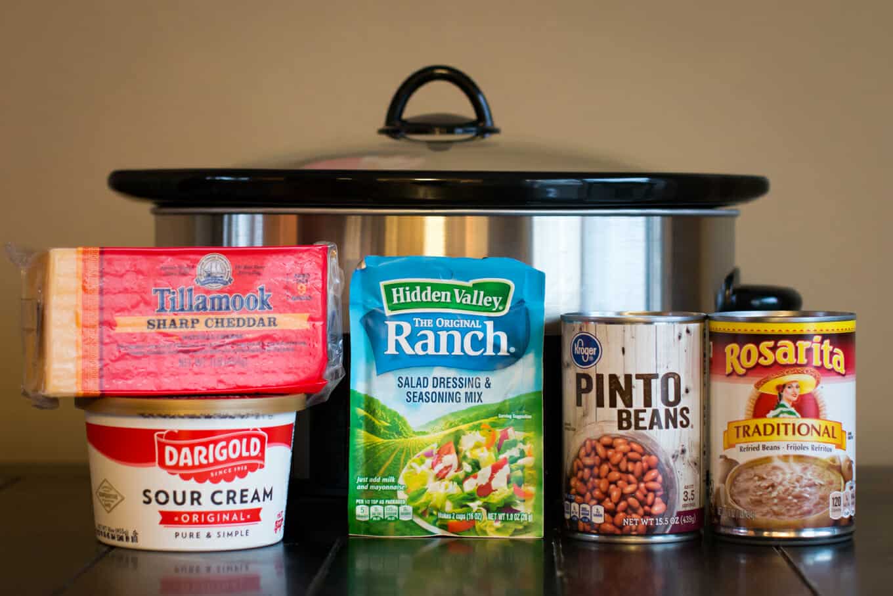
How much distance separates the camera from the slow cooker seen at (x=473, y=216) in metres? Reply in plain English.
Depth: 0.841 m.

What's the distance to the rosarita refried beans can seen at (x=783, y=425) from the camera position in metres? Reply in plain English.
0.780 m from the camera.

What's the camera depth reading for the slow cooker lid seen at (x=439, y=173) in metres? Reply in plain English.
0.827 m.

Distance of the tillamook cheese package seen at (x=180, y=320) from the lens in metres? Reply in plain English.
I'd estimate 0.765 m.

